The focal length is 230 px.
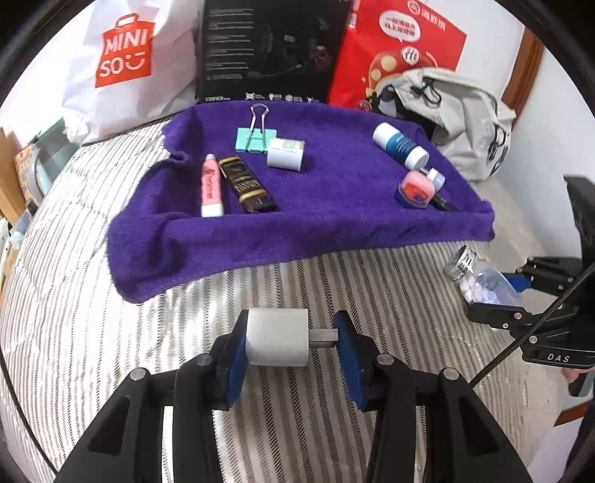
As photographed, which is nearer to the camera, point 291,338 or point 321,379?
point 291,338

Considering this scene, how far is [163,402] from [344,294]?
0.126 meters

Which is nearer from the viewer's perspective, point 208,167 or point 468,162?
point 208,167

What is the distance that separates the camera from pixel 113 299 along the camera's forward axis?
0.401 feet

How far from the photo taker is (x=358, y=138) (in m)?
0.278

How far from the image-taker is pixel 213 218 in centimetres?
12.4

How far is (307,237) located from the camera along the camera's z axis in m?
0.144

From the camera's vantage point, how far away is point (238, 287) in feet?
0.473

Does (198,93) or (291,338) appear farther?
(198,93)

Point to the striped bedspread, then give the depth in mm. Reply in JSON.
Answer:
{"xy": [335, 282], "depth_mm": 157}

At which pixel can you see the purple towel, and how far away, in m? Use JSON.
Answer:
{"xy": [335, 223], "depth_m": 0.141}

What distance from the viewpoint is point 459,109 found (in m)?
0.226

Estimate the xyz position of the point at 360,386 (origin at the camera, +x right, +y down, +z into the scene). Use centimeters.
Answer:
(2.4, 4.7, 7.0)

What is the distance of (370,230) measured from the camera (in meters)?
0.151

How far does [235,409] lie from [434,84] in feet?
1.413

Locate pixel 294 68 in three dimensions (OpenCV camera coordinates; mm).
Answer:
(1, -292, 262)

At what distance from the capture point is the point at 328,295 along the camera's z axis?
150 mm

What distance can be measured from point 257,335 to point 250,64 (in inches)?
14.23

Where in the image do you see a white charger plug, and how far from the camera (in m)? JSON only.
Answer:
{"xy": [278, 337], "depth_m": 0.096}

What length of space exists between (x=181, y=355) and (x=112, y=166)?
0.813 ft
